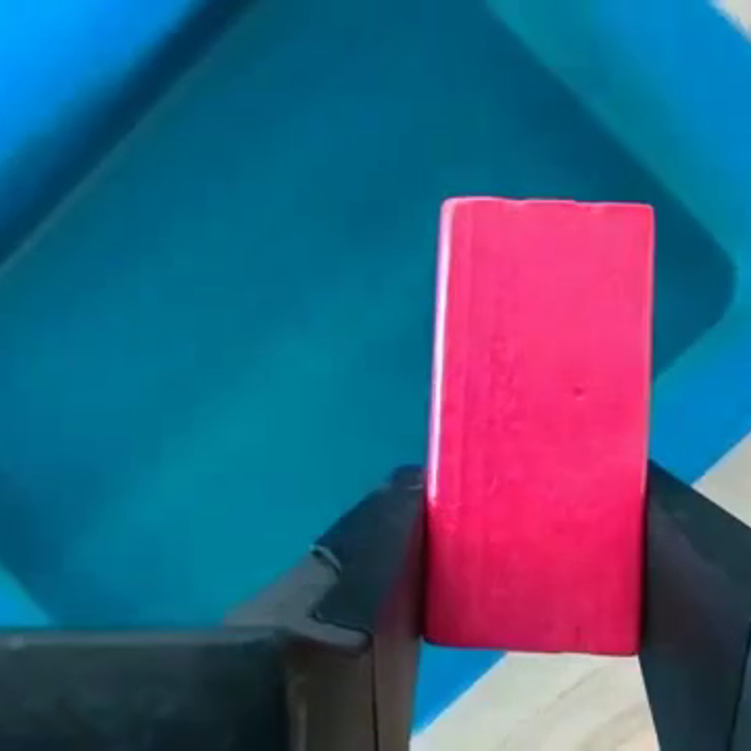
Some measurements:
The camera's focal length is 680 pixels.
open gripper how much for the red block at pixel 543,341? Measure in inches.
It measures about 1.1 in.

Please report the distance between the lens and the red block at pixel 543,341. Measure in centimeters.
I'd say 9.0 cm.

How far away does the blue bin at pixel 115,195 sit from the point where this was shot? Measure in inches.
About 8.2 in from the camera.

